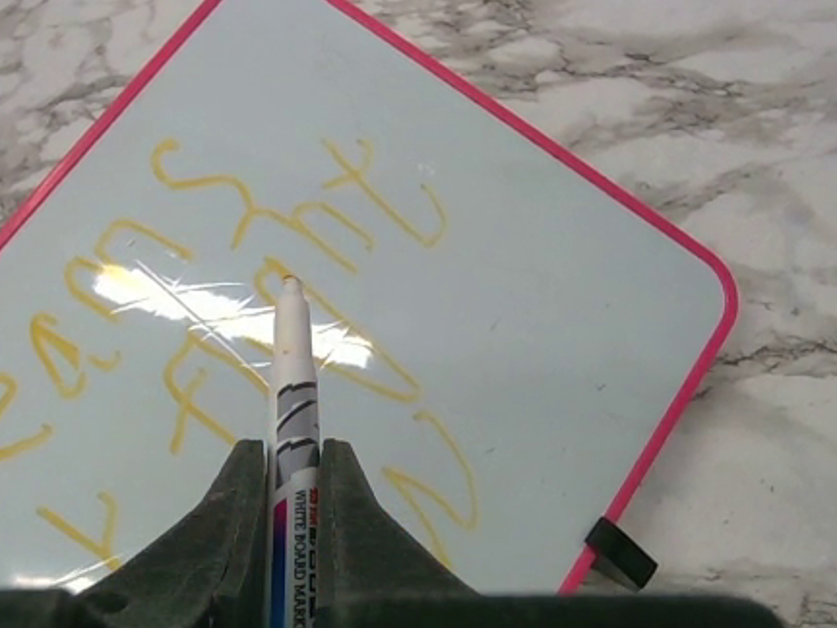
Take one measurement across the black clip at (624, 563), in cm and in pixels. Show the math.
Actual size ≈ 3.0 cm
Endpoints: (589, 532), (645, 582)
Size in pixels = √((645 − 589)² + (582 − 532)²) = 75 px
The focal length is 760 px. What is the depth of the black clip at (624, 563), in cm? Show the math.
Depth = focal length × actual size ÷ size in pixels = 760 × 3.0 ÷ 75 = 30.4 cm
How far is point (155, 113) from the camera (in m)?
0.333
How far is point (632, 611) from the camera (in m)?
0.035
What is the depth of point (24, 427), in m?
0.302
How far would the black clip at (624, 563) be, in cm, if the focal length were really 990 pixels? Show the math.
Depth = focal length × actual size ÷ size in pixels = 990 × 3.0 ÷ 75 = 39.6 cm
